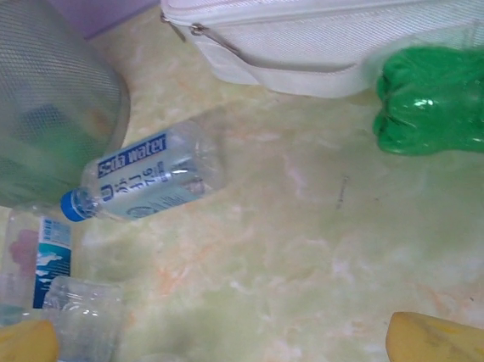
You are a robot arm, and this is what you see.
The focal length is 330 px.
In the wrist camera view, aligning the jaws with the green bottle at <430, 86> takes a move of 11.4 cm right and 5.6 cm up.
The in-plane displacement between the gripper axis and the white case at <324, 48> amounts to 7.3 cm right and 7.5 cm up.
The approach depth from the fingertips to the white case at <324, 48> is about 17.8 cm.
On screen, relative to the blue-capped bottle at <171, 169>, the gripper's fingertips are lower.
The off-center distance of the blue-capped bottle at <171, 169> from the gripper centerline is 3.5 cm left.
